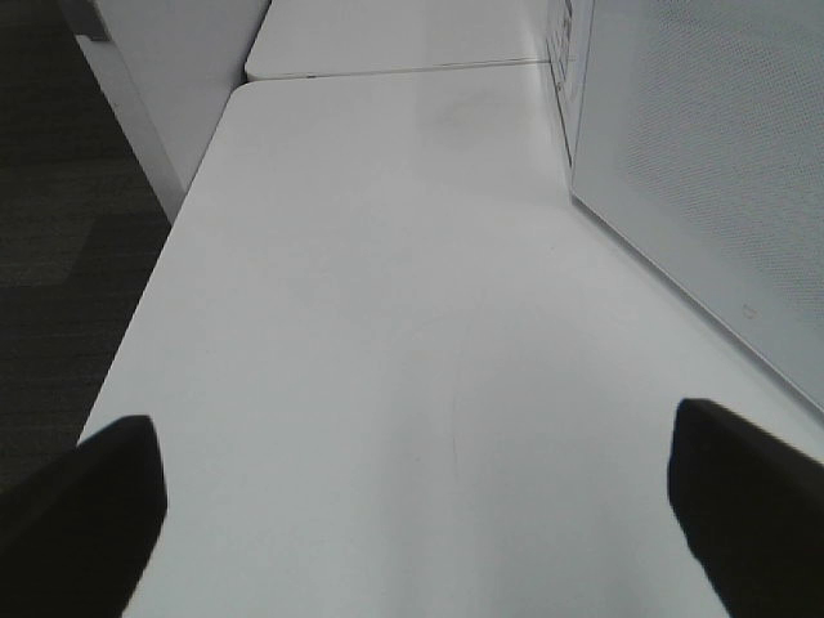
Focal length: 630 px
Looking down the gripper's axis, the fingertips are behind the microwave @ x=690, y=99 by 28.3 cm.
Relative to the end effector, the microwave falls on the right.
In the wrist camera image, pointing straight at the microwave requires the gripper to move up.
